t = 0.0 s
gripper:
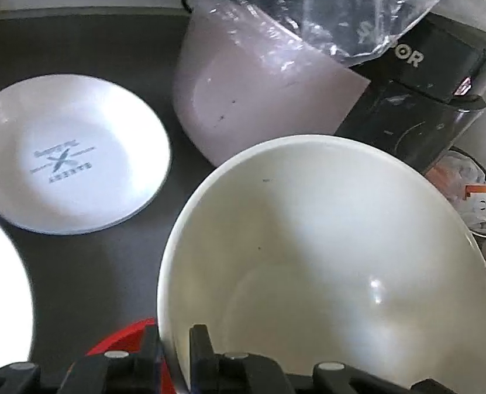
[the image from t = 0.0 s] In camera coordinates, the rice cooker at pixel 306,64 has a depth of 28.0 cm.
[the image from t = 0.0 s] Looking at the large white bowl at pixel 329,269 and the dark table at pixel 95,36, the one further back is the dark table.
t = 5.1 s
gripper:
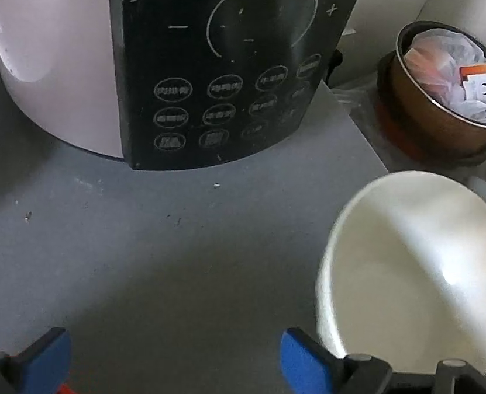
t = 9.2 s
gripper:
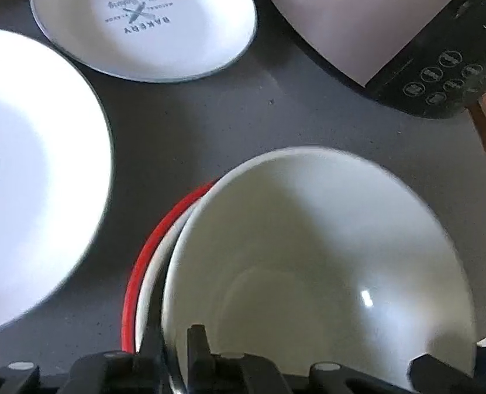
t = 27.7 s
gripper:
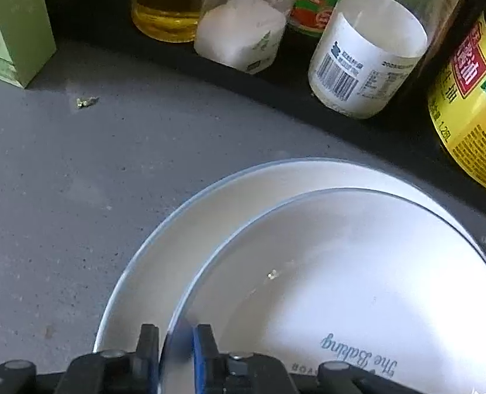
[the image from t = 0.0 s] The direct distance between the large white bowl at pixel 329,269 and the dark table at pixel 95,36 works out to 38.4 cm.
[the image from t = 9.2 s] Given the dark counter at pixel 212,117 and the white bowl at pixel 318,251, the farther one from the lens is the dark counter.
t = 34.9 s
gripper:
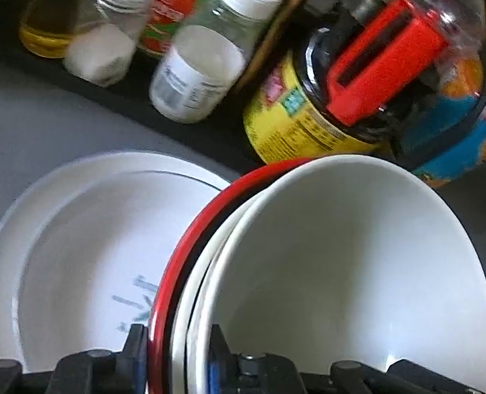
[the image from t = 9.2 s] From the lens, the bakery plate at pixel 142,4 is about 32.9 cm away.
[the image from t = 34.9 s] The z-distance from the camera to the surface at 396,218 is 19.1 cm.
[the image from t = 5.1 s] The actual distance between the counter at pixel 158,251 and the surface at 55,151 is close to 11.1 cm.
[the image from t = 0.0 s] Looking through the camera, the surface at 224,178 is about 16.7 cm away.
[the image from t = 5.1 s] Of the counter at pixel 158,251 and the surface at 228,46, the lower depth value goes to the surface at 228,46.
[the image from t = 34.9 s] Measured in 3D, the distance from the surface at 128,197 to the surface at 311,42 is 16.3 cm.
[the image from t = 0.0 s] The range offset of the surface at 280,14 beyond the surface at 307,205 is 4.9 cm.
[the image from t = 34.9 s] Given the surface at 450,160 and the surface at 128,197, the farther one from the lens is the surface at 450,160.
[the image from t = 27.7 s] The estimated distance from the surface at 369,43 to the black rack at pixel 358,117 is 5.8 cm.
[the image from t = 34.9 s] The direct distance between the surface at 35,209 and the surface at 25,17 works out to 15.7 cm.
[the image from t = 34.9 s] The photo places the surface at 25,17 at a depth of 27.8 cm.
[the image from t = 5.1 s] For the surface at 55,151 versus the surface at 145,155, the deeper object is the surface at 55,151.
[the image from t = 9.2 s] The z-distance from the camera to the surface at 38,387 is 8.0 cm.
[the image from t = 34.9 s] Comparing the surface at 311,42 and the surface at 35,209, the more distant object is the surface at 311,42.
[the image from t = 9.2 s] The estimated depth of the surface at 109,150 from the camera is 23.9 cm.
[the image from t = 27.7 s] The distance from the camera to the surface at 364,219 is 18.9 cm.
